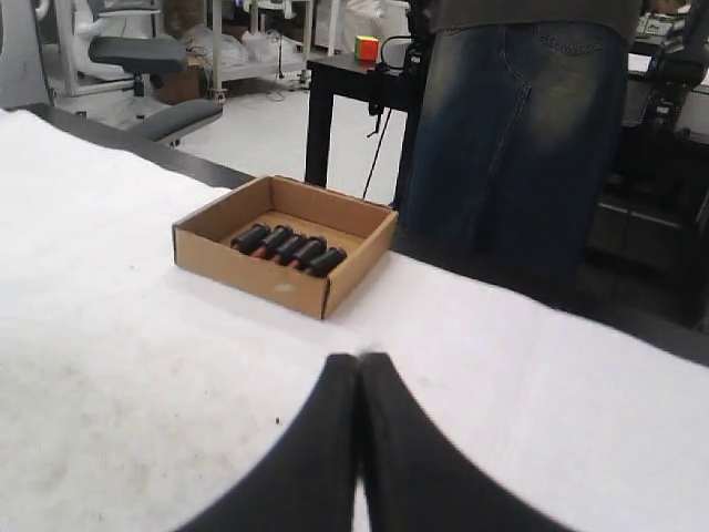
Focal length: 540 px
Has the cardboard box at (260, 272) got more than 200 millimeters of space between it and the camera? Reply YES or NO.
YES.

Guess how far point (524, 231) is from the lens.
1069 millimeters.

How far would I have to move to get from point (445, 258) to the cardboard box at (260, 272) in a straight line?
203 millimeters.

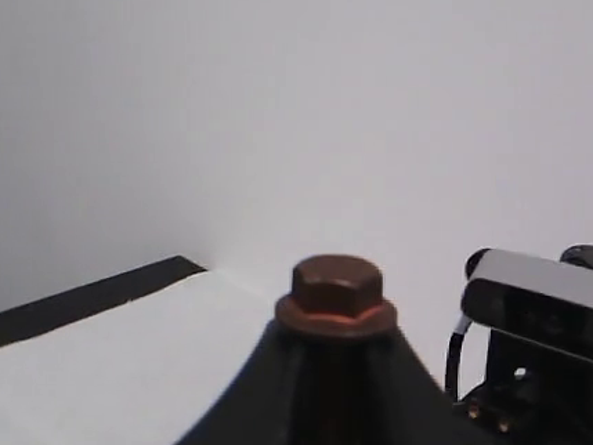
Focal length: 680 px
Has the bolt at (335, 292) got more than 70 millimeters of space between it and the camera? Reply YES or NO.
YES.

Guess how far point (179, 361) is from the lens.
740 millimeters.

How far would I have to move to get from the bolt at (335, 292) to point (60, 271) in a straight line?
1072 millimeters.

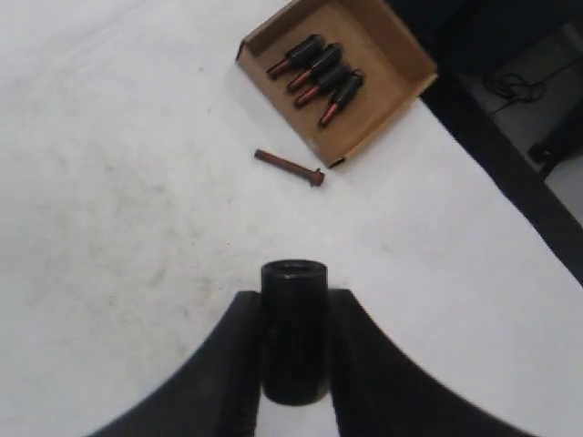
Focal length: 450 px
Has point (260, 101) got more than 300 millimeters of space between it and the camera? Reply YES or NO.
YES.

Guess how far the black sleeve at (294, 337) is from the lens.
108 millimeters.

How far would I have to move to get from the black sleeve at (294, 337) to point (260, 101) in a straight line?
386 millimeters.

